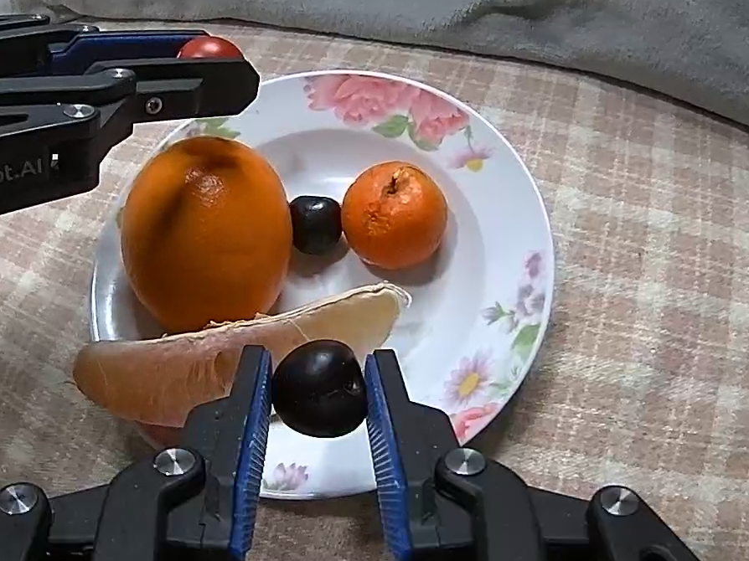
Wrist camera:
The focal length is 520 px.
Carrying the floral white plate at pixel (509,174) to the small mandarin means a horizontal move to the left in the frame.
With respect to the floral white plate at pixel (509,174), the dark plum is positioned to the left in the frame.
